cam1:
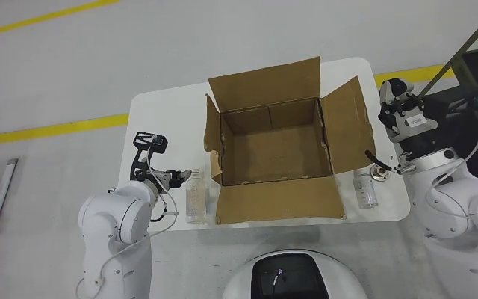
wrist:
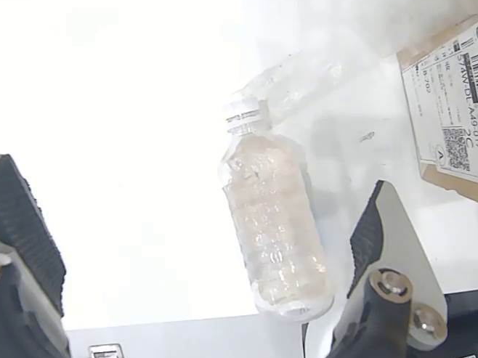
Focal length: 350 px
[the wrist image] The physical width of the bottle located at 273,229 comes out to 6.4cm.
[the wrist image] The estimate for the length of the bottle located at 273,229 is 18.8cm.
